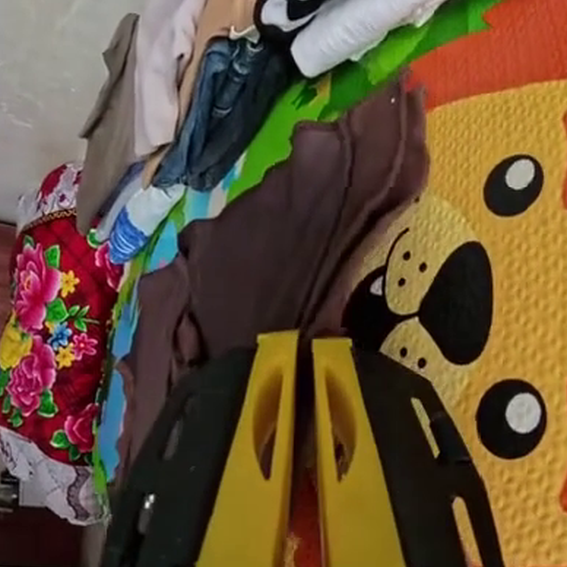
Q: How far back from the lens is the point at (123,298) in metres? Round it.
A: 1.27
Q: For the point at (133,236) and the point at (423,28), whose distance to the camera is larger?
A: point at (133,236)
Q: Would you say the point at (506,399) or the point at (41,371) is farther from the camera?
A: point at (41,371)
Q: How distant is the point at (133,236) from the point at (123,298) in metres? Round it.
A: 0.27
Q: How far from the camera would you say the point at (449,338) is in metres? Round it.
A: 0.25
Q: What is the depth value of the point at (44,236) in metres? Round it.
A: 1.43
